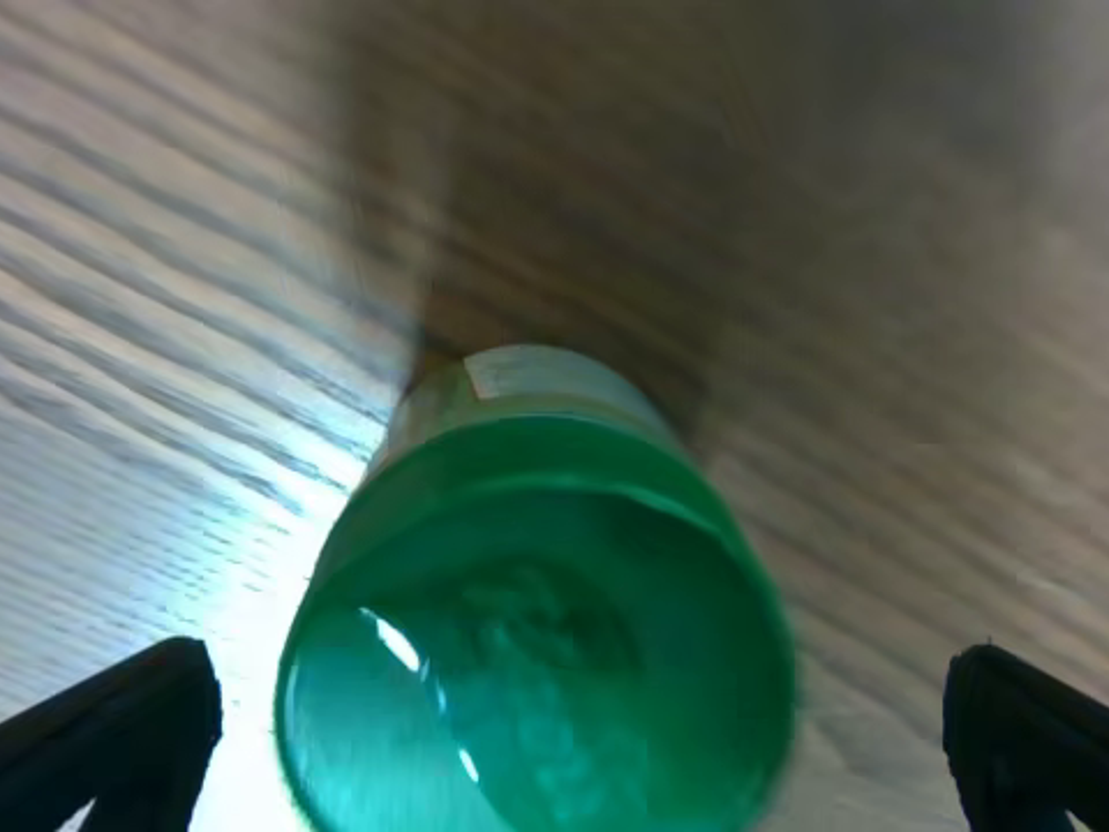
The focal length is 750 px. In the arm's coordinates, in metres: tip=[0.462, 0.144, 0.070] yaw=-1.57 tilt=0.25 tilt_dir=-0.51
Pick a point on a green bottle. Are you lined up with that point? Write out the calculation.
Green bottle: at (537, 636)
Spot straight below the gripper: (570, 683)
Offset right in the image ≈ -0.004 m
Offset up in the image ≈ 0.008 m
Image right, in the arm's axes = (cos(yaw), sin(yaw)) = (cos(-1.57), sin(-1.57)) = (0.001, -1.000)
Image up, in the arm's axes = (-sin(yaw), cos(yaw)) = (1.000, 0.001)
Move = offset right × image right + offset up × image up = -0.004 × (0.001, -1.000) + 0.008 × (1.000, 0.001) = (0.008, 0.004) m
New position = tip + move = (0.462, 0.144) + (0.008, 0.004) = (0.470, 0.148) m
Length of the move = √(0.008² + 0.004²) = 0.009 m
Lined up (within 0.02 m)? 0.009 < 0.02, so yes
